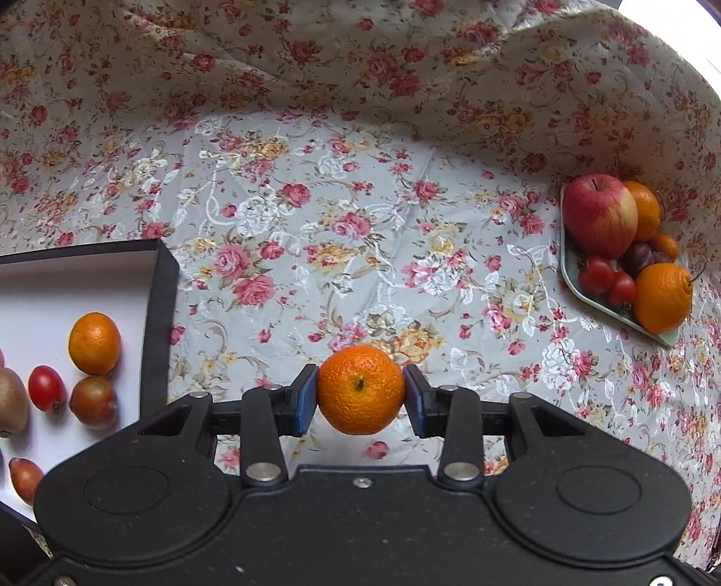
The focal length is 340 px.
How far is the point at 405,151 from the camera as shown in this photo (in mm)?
302

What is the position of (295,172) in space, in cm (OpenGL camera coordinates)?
(-6.0, 10.5, -27.6)

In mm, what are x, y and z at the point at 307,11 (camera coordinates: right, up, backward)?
(-55, 272, -237)

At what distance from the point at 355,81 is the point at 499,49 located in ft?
0.477

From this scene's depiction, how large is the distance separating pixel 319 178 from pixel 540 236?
20.6 cm

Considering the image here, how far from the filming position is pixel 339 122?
0.311 meters

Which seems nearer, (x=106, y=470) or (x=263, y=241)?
(x=106, y=470)

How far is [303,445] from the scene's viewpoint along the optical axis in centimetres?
19.1

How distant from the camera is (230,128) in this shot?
0.294 metres

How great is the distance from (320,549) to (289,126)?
0.338 metres

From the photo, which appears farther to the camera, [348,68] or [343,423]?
[348,68]

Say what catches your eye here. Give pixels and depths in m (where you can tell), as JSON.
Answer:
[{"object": "flowered cloth", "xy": [343, 216], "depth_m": 0.262}, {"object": "small orange", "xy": [360, 391], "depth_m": 0.129}, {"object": "dark reddish fruit", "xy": [92, 401], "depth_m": 0.153}, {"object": "black-rimmed box", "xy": [158, 316], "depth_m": 0.184}, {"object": "kiwi", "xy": [11, 401]}, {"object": "small red tomato", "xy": [45, 386]}]

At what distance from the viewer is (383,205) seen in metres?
0.270

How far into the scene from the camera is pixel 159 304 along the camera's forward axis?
7.31 inches

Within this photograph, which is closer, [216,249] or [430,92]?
[216,249]

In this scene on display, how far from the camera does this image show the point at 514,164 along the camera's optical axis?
1.009 ft

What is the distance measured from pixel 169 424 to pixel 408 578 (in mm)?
77

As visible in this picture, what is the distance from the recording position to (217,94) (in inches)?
11.72
